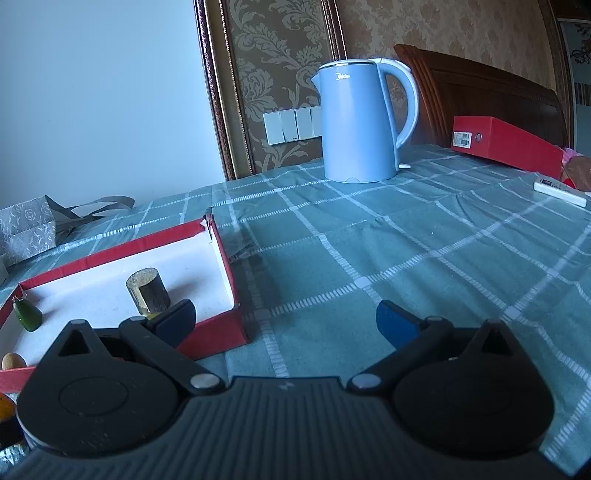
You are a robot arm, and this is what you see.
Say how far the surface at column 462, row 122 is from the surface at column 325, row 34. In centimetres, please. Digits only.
46.0

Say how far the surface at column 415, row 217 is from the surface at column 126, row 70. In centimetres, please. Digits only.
79.1

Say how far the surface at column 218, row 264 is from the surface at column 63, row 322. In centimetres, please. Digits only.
20.3

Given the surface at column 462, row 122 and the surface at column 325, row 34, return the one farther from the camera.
surface at column 325, row 34

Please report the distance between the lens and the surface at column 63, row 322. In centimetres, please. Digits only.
22.5

